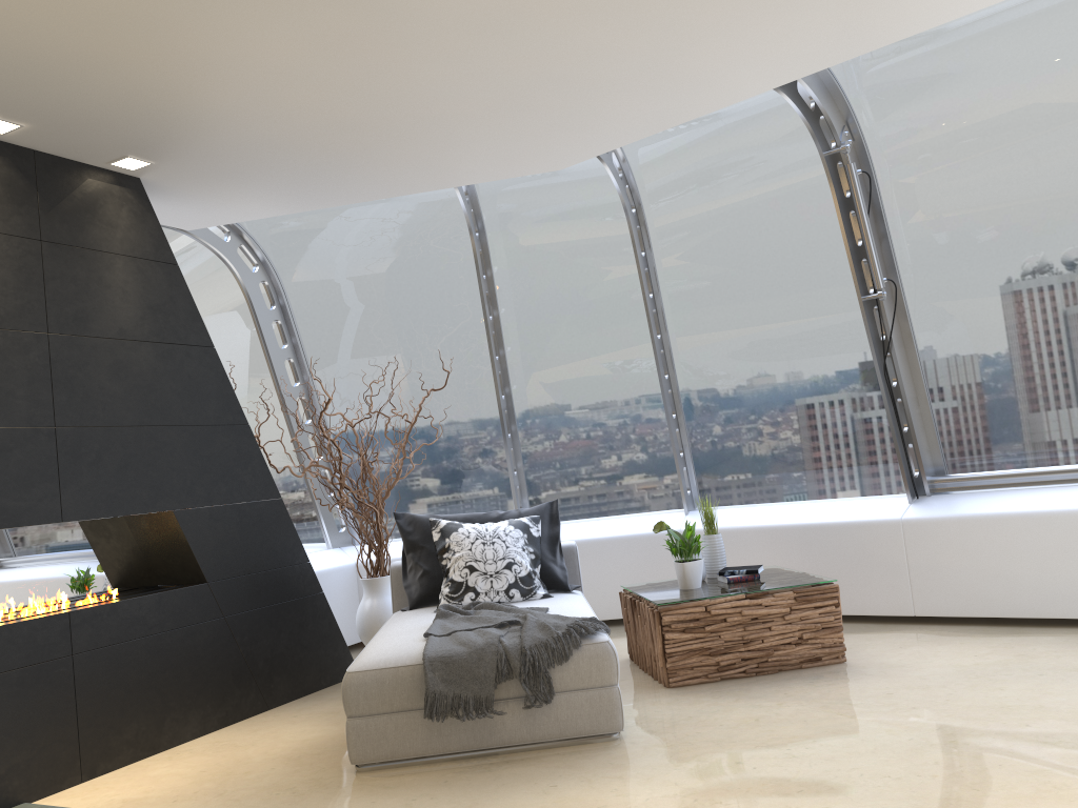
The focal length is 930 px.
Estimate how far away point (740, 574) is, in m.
5.168
